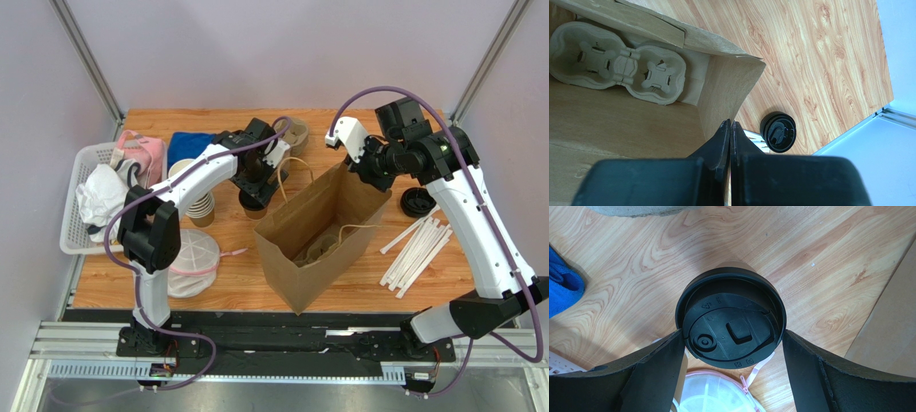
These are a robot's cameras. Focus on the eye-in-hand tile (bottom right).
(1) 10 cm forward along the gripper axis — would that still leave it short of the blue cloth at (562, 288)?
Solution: nope
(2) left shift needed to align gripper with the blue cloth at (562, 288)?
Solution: yep
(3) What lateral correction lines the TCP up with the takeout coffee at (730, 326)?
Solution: 0.3 cm left
